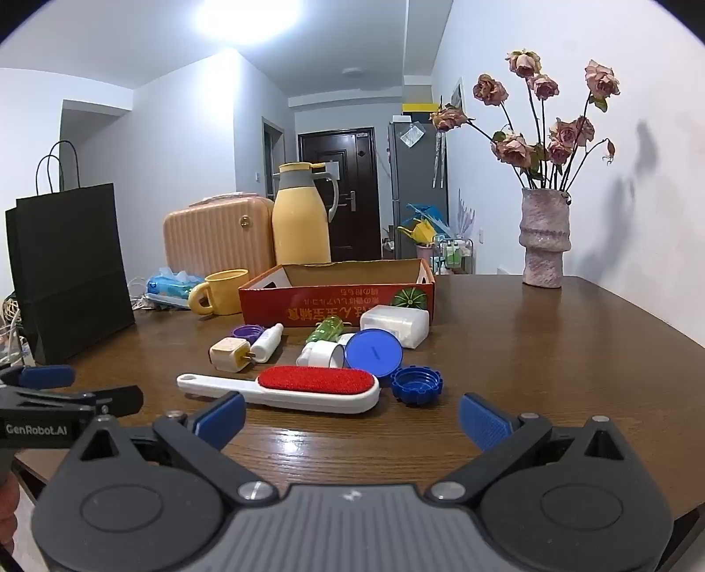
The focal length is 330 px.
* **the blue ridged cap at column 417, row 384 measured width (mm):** 54
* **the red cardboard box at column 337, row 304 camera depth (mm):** 524
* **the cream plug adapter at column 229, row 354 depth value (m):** 0.398
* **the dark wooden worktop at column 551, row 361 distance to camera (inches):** 14.7
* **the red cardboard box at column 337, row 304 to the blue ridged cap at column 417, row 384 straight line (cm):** 22.6
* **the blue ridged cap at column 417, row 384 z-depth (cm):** 34.0
